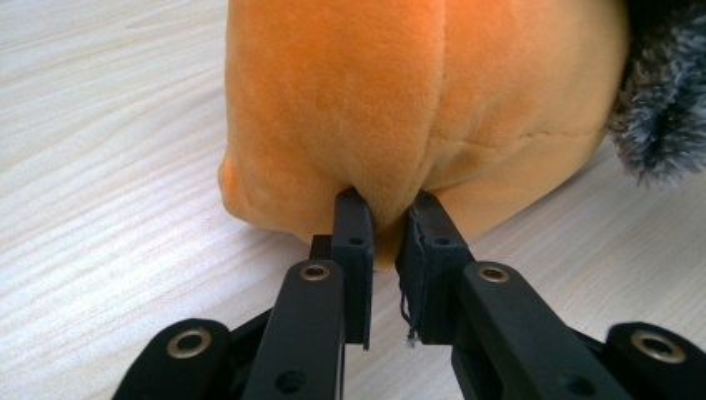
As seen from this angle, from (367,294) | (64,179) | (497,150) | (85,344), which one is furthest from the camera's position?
(64,179)

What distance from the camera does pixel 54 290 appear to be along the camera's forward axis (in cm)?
13.3

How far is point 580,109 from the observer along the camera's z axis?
12.2 centimetres

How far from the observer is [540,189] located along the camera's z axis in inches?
5.47

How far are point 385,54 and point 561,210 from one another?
12.9 cm

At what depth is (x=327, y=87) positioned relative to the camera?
0.310 ft

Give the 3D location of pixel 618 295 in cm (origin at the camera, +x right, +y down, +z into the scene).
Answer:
(11.1, 4.0, 14.9)

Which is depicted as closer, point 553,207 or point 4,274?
point 4,274

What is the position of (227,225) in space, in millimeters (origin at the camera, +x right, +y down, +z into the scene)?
(-53, 11, 151)

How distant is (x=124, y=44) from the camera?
19.9 cm

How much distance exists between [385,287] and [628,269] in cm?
10.8

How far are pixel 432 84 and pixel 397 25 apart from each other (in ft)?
0.05

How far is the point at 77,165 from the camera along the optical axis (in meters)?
0.16

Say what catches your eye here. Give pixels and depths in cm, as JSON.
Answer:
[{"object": "orange plush toy", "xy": [400, 100], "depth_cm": 8.9}]

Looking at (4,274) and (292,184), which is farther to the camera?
(4,274)

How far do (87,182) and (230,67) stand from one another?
0.362 feet

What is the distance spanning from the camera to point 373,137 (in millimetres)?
88

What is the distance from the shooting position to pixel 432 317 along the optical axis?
0.08 meters
